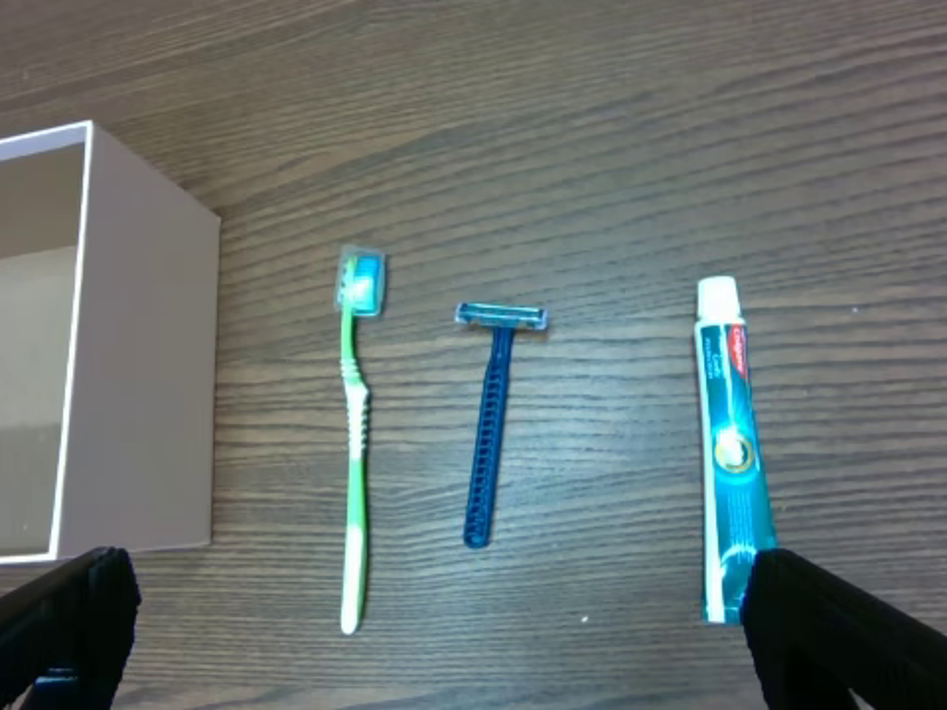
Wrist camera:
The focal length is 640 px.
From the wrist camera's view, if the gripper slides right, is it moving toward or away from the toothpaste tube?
toward
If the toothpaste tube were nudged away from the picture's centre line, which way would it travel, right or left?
right
